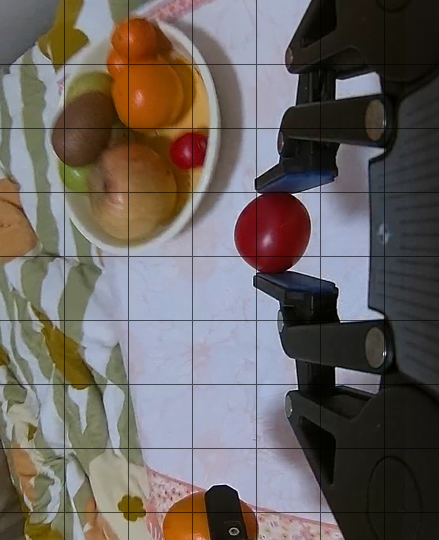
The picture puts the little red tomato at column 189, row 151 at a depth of 0.265 m.
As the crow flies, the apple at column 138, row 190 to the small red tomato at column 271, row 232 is 0.158 m.
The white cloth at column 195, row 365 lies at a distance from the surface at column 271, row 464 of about 0.112 m.
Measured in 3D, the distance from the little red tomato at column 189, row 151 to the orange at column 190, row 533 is 0.244 m.
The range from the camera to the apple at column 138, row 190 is 0.259 m.
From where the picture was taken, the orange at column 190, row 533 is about 0.172 m away.
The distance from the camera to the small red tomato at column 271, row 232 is 0.125 m.
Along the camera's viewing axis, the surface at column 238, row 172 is 0.278 m out.
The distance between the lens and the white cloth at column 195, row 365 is 0.333 m.
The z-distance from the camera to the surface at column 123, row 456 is 0.729 m.
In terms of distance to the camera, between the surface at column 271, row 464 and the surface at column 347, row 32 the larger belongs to the surface at column 271, row 464.
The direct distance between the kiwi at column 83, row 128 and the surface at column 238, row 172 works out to 0.119 m.
